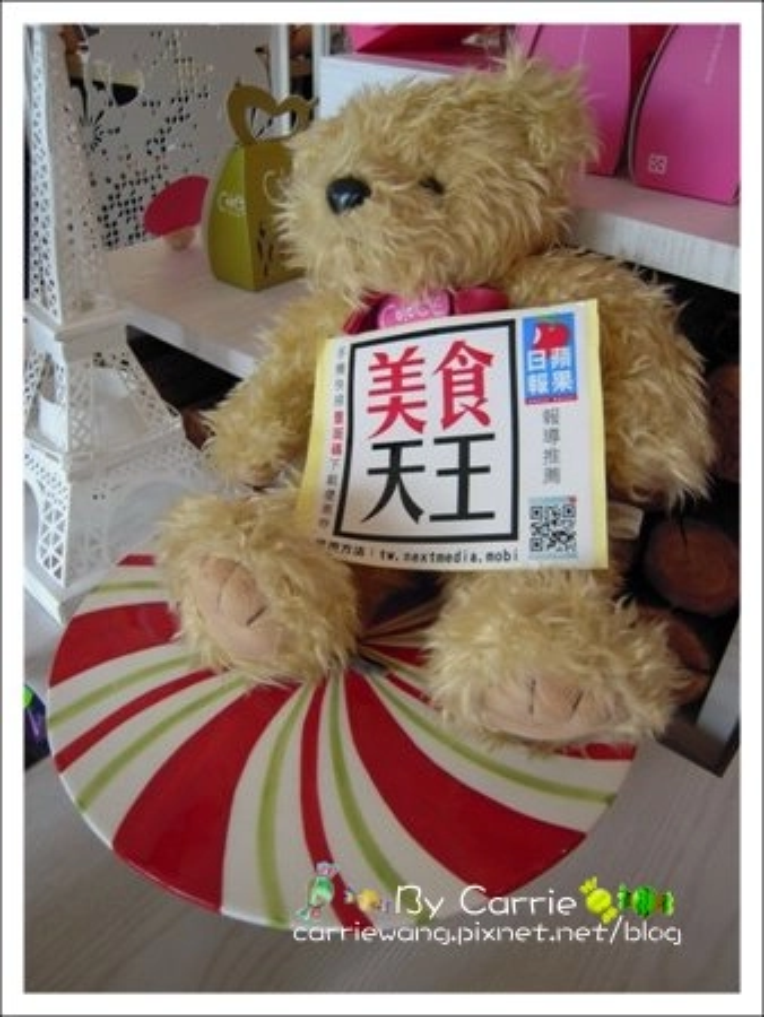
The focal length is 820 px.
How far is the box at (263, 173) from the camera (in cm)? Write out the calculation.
Edge pixels: (264, 89), (241, 289)
Actual size ~ 19.2 cm
Size in pixels = sqrt((264 - 241)**2 + (289 - 89)**2) = 201 px
Distance from the camera = focal length * actual size / size in pixels = 820 * 19.2 / 201 = 78.3 cm
